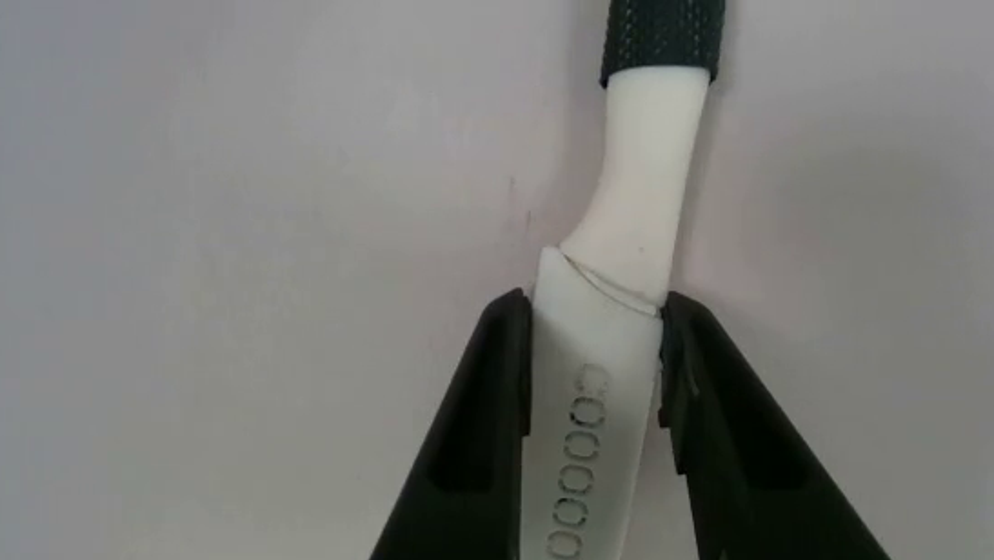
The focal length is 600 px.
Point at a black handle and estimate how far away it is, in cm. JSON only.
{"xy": [664, 33], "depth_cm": 11.2}
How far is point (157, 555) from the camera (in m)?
0.146
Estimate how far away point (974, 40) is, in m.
0.117
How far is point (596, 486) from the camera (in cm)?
12.7
